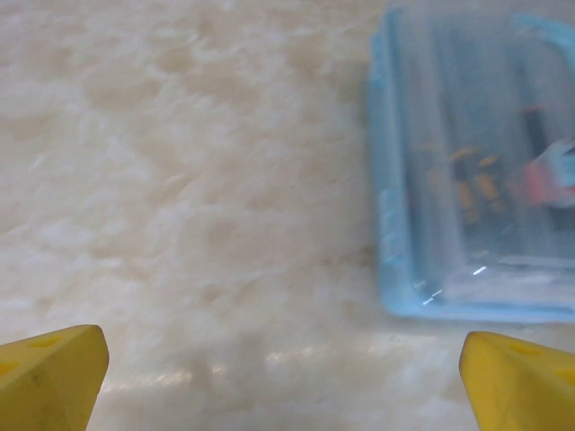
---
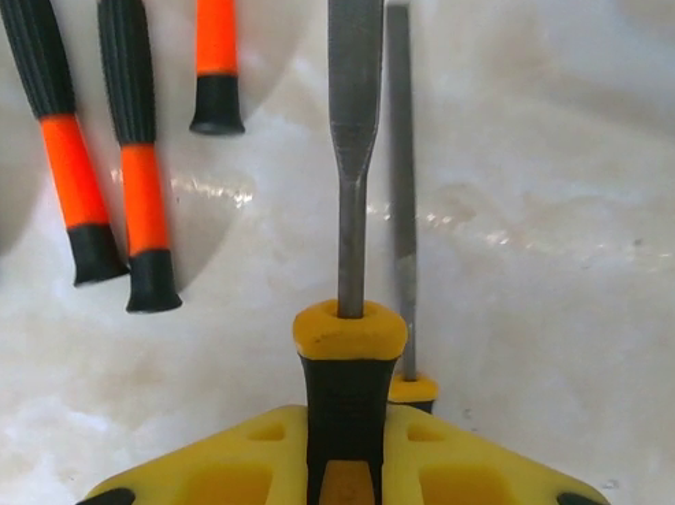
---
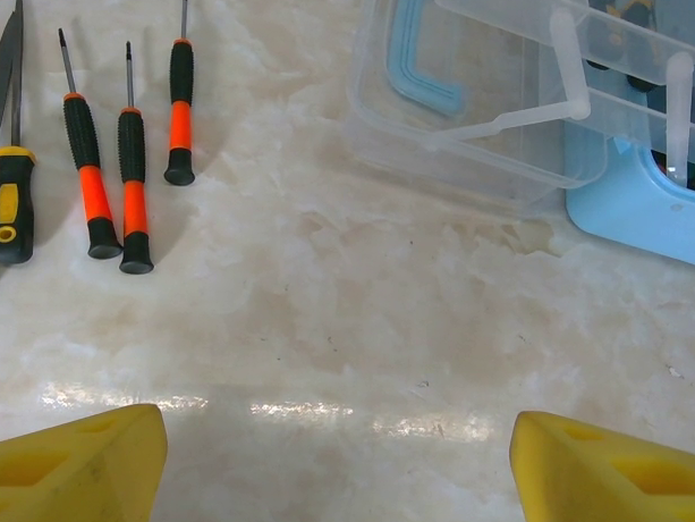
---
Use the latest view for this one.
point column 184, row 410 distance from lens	8 inches
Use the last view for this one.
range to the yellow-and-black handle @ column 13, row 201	8 inches
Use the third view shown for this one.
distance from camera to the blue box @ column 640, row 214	11 inches
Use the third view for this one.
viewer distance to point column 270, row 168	10 inches
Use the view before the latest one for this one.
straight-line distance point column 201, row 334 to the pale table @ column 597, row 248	5 inches
